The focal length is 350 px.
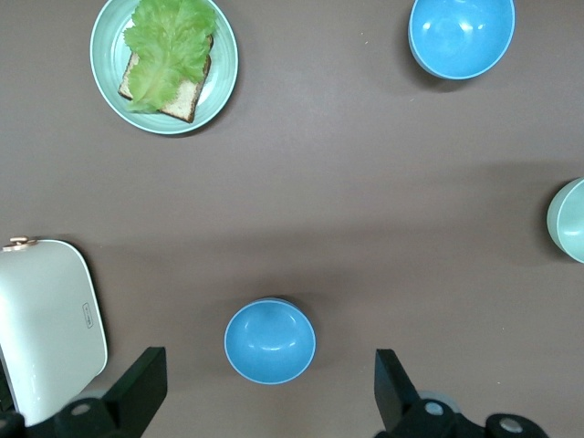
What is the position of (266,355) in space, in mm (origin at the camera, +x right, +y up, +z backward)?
(-44, -210, -560)

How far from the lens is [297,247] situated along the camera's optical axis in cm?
54.8

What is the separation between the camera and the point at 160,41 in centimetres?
46.3

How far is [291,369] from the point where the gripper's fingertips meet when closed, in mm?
402

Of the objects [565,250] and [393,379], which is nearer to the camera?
[393,379]

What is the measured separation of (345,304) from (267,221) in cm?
18.2

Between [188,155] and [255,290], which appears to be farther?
[255,290]

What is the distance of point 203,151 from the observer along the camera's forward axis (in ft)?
1.711

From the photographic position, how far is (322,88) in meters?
0.506

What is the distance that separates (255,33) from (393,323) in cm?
48.6

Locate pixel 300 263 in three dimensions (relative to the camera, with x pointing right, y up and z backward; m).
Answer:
(0.009, -0.063, -0.552)

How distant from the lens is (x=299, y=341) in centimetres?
54.6

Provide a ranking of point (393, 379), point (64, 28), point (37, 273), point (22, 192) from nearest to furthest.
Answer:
point (393, 379)
point (37, 273)
point (64, 28)
point (22, 192)

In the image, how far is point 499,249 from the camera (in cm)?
55.0

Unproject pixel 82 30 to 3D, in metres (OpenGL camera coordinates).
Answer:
(-0.297, 0.270, -0.491)

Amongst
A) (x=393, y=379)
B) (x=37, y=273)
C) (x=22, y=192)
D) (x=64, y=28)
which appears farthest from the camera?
(x=22, y=192)

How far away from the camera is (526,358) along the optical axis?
0.583 metres

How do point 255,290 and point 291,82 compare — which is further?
point 255,290

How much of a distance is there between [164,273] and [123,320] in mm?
109

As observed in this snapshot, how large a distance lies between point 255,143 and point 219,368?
370mm

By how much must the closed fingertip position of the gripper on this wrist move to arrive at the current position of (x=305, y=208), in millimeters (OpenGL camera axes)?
(26, 84, -373)

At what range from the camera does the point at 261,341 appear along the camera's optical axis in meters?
0.563

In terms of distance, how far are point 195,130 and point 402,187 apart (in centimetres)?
31.9

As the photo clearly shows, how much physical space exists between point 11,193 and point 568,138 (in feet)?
2.756

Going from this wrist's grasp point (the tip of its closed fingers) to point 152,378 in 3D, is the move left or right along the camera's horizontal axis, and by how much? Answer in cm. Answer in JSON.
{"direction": "left", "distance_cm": 4.5}

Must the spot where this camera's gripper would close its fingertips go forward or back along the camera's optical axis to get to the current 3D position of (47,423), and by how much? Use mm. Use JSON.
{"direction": "back", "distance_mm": 59}

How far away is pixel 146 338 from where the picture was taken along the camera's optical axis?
576 mm
